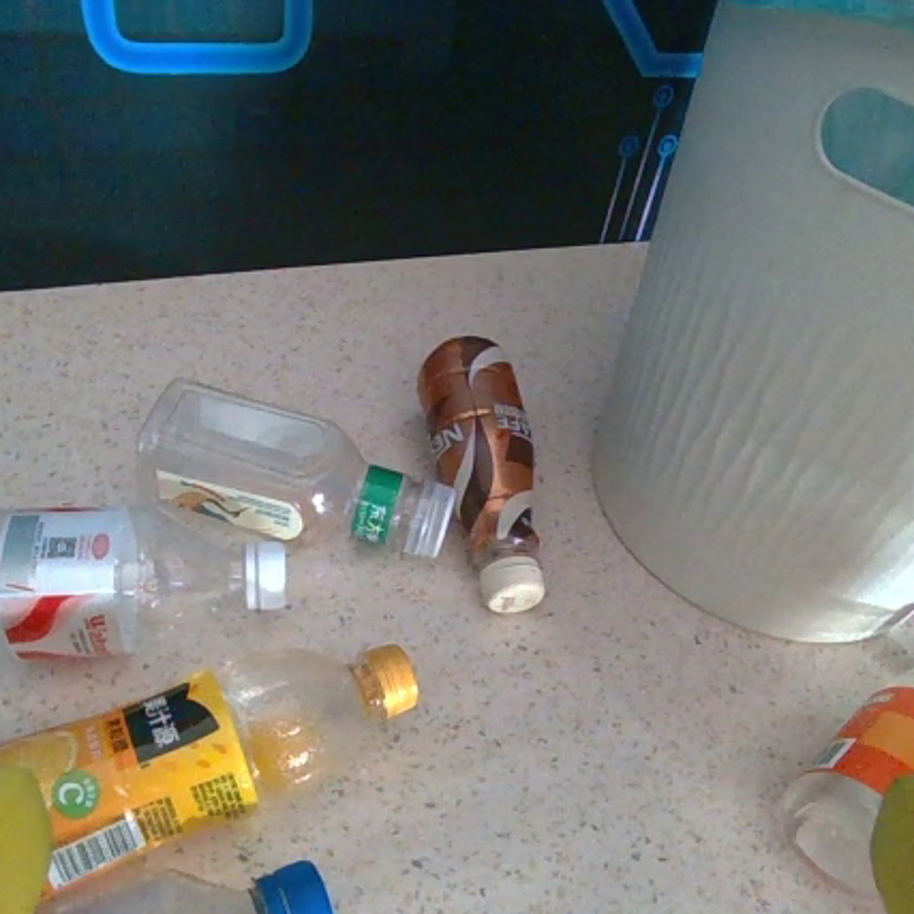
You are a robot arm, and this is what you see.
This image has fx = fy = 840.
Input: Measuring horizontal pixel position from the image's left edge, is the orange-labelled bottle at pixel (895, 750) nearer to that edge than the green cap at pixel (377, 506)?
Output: no
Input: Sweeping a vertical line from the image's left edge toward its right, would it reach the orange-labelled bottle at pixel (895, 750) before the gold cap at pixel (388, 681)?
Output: no
